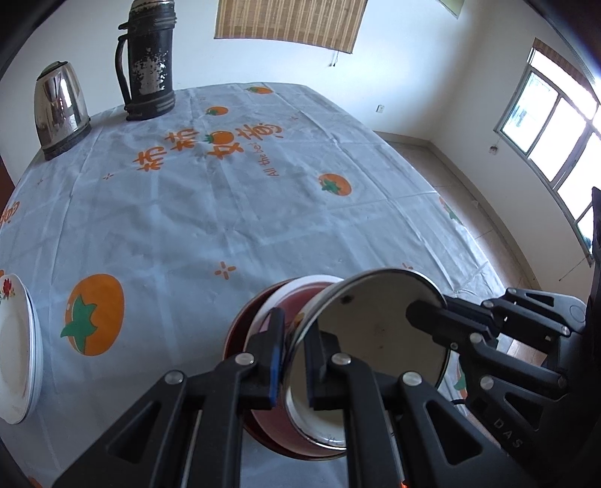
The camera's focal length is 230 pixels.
<question>Find the distance between the surface at column 388, row 232 and the camera. Round it. Write numbers in words.</question>
<answer>Twelve inches.</answer>
<question>Estimate how far from the lens the surface at column 186, row 320 is. Round it. Write numbers in words.</question>
<answer>Seven inches.</answer>
<question>I'm wondering how far the surface at column 333, row 403 is from the surface at column 388, row 232. Round it. Write numbers in words.</question>
<answer>Eleven inches.</answer>
